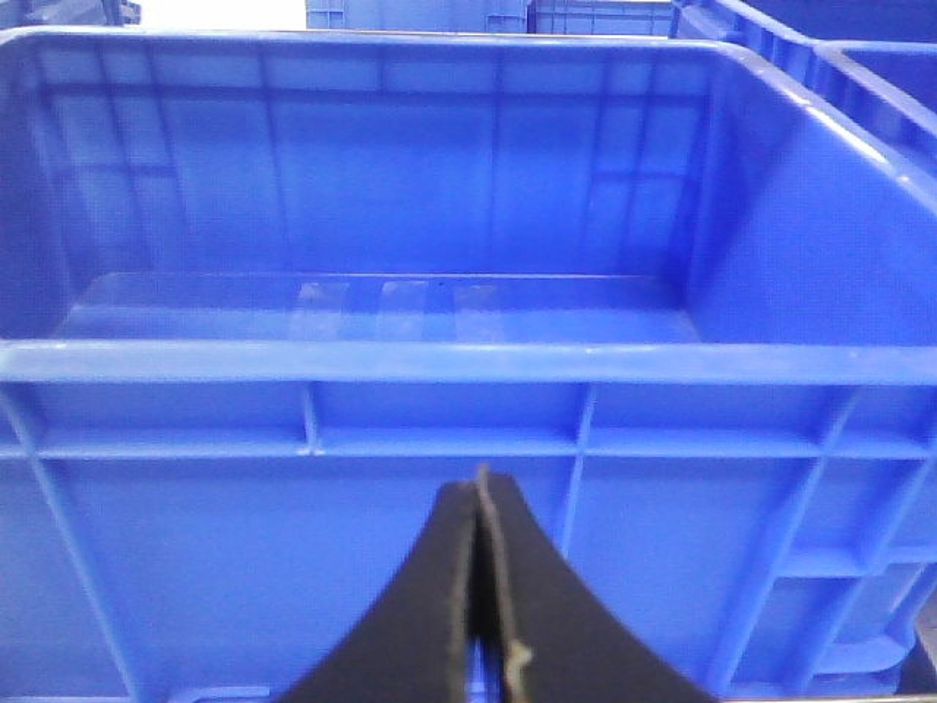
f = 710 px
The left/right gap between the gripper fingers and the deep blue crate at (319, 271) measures 9.8 cm to the left.
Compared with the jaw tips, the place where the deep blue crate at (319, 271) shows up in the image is higher.
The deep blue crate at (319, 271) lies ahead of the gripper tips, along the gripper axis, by 36.5 cm.
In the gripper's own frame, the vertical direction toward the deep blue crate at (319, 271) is down.
